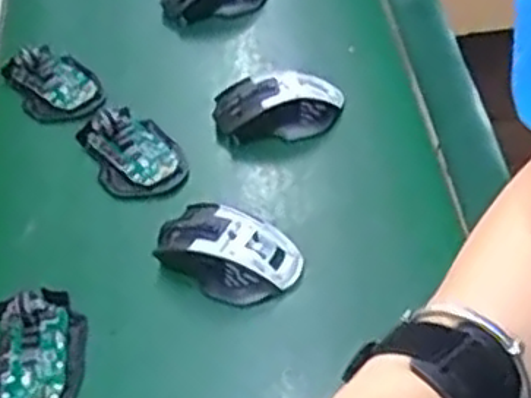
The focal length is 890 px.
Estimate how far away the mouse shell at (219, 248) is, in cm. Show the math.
Opposite edges: (172, 218), (286, 293)
Physical span ≈ 10.5 cm
Apparent span = sqrt((286 - 172)^2 + (293 - 218)^2) = 136 px
Depth = focal length * physical span / apparent span = 890 * 10.5 / 136 = 68.7 cm
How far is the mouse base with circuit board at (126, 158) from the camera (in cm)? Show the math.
Opposite edges: (106, 106), (154, 198)
Physical span ≈ 9.1 cm
Apparent span = sqrt((154 - 106)^2 + (198 - 106)^2) = 104 px
Depth = focal length * physical span / apparent span = 890 * 9.1 / 104 = 77.9 cm
